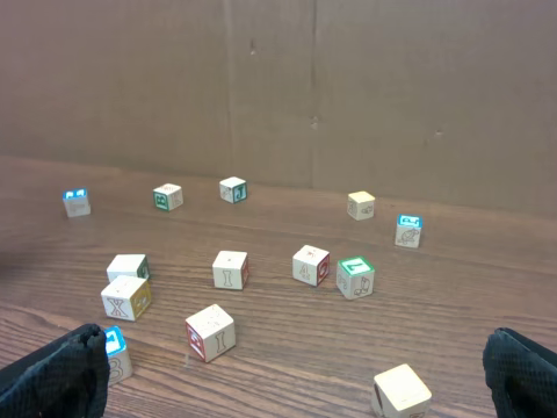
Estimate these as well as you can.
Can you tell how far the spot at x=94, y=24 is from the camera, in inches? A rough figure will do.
26
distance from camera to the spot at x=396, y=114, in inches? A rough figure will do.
22
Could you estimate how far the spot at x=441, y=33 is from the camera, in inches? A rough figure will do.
19
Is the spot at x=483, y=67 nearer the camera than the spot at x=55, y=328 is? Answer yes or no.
no
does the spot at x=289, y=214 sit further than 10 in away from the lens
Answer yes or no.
yes
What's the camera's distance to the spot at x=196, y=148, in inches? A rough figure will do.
27
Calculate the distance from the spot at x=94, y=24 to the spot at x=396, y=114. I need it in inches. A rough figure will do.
21
